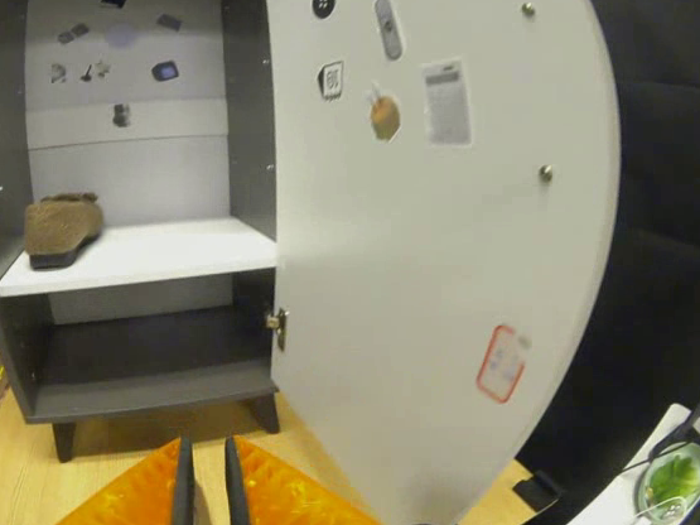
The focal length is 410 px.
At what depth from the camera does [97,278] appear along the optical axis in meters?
0.361

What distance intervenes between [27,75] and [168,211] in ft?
1.248

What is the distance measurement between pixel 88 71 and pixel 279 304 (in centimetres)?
53.9

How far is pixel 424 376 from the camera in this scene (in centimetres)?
27.5

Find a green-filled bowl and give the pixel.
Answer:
(672,477)

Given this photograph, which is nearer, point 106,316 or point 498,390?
point 498,390

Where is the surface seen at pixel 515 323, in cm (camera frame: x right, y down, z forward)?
(9.2, 3.5, 21.0)

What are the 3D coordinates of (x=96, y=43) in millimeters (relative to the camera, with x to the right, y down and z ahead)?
(-382, -440, 508)

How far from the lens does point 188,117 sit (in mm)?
632

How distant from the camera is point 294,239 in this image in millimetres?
424

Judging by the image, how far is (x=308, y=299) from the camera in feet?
1.359

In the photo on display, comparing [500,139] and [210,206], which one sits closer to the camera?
[500,139]

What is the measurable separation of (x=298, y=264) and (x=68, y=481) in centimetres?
44.2

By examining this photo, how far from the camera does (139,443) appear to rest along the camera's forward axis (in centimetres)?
48.3

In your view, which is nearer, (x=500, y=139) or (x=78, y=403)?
(x=500, y=139)

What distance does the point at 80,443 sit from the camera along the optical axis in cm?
44.9

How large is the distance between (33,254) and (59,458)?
1.092ft

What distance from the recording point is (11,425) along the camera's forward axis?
0.432m
